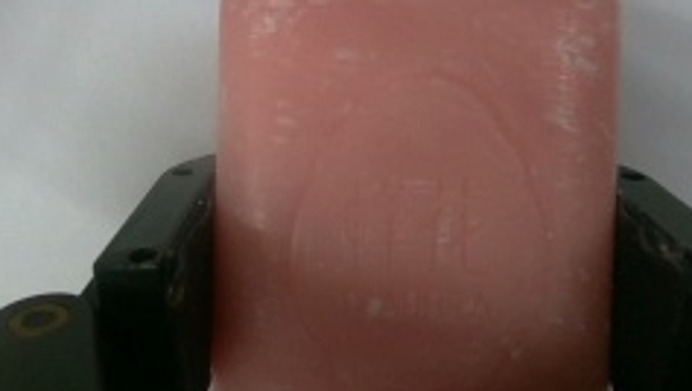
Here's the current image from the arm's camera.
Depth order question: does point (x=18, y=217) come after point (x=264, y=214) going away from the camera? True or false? true
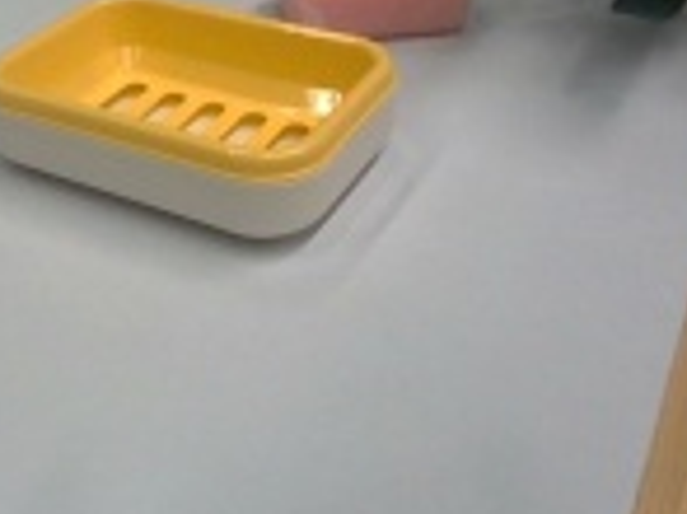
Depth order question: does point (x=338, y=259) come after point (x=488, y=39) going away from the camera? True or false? false
